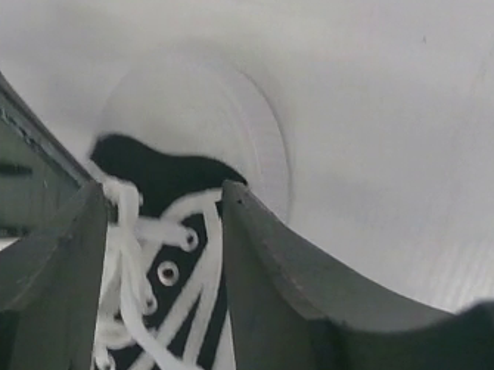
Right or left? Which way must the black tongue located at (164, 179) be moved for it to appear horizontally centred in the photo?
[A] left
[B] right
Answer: [B]
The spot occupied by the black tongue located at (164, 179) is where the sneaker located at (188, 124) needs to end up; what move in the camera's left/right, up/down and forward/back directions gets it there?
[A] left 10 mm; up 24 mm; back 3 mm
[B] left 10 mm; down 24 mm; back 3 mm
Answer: [B]
